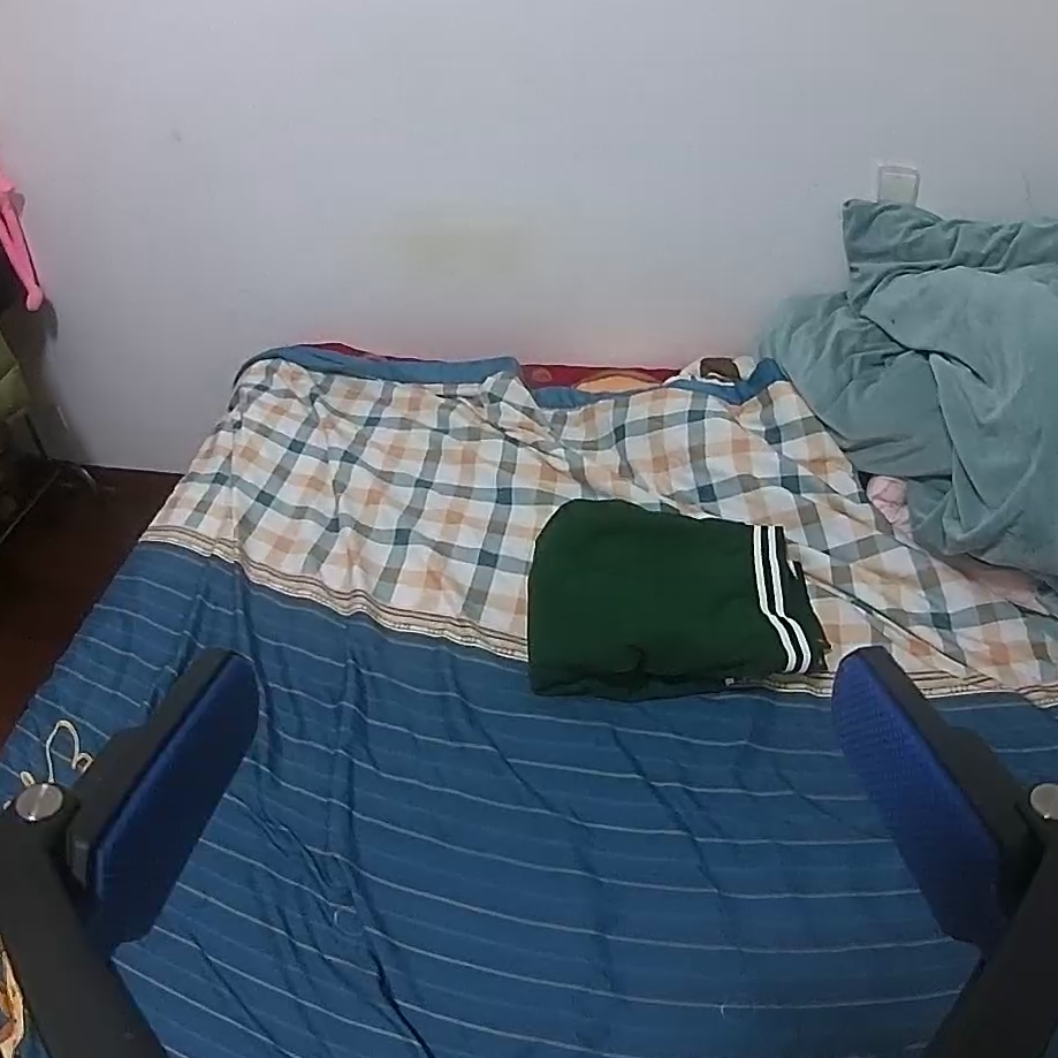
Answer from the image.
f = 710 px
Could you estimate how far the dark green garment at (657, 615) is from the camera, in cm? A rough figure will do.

That's 86 cm.

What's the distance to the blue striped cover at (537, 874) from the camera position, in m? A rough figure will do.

About 0.65 m.

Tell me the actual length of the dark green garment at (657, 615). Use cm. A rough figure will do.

close to 37 cm

